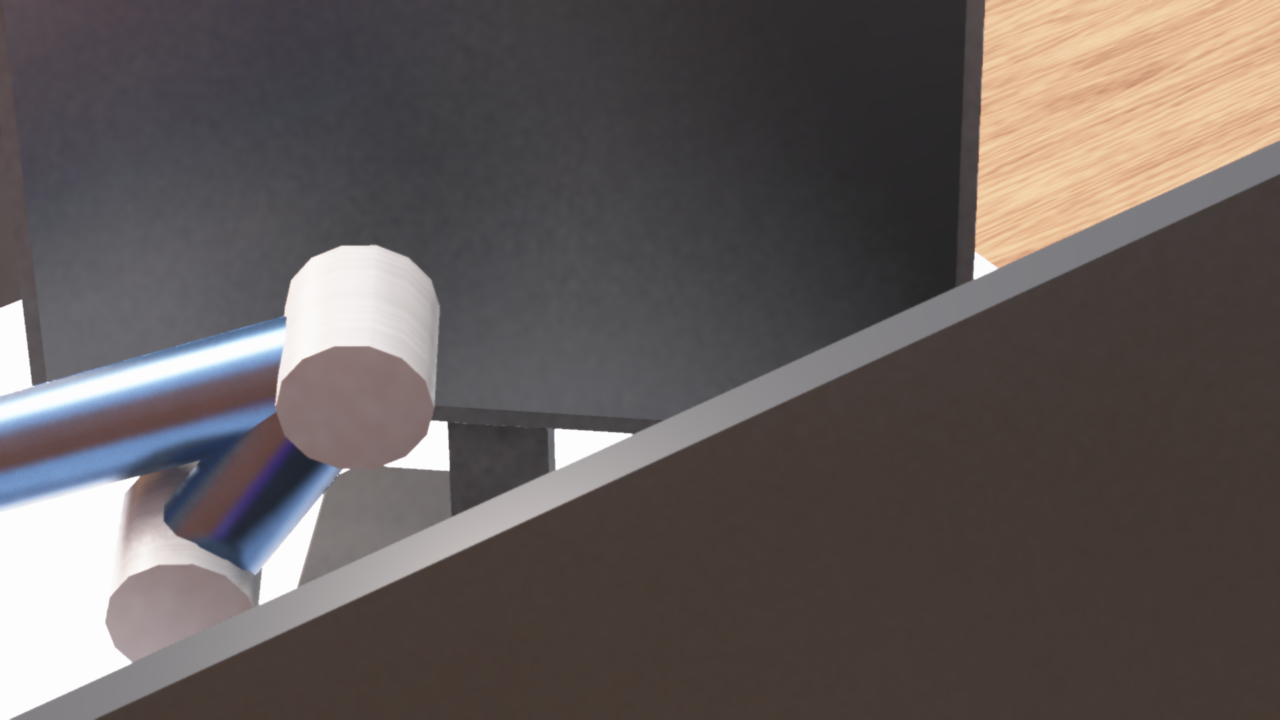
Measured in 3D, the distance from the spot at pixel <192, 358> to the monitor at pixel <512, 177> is 0.22 meters.
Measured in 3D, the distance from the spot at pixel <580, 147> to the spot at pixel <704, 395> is 0.17 meters.
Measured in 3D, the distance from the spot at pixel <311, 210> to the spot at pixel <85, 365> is 0.17 meters.
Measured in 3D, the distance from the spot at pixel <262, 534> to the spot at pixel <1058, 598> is 0.40 meters.
